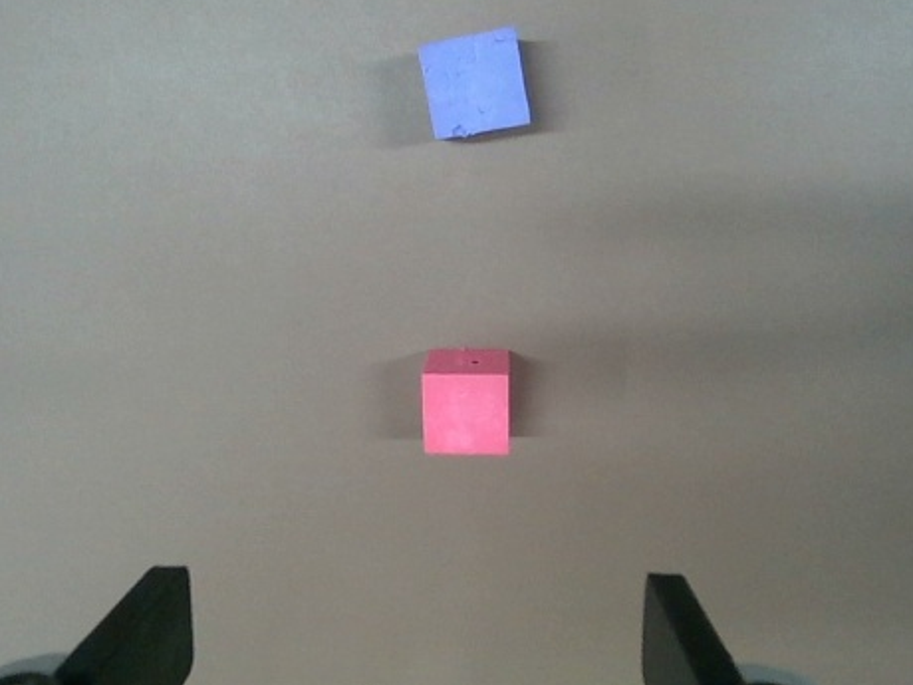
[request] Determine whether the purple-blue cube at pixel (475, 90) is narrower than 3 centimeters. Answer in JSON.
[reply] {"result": false}
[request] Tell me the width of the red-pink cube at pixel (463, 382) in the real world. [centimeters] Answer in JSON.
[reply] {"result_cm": 5.9}
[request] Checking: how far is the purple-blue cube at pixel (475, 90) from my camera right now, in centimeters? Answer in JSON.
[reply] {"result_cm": 48.0}
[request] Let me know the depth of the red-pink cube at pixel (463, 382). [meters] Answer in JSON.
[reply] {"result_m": 0.529}
